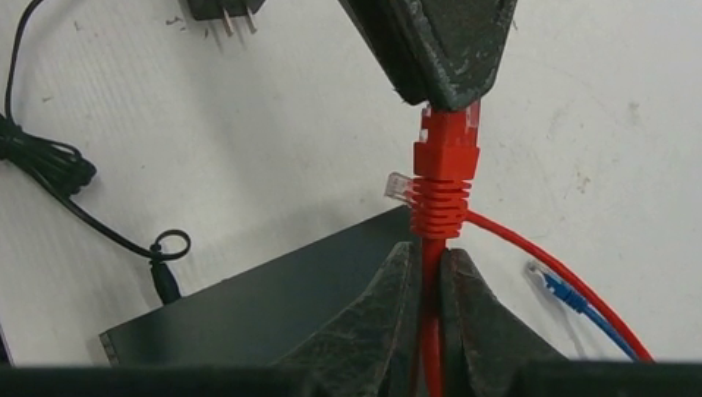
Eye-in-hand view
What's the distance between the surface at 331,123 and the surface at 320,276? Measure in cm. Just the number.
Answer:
9.5
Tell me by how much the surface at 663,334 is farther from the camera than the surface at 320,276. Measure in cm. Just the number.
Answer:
13.2
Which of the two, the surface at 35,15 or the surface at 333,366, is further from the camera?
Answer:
surface at 35,15
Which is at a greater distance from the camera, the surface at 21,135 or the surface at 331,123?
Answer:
surface at 331,123
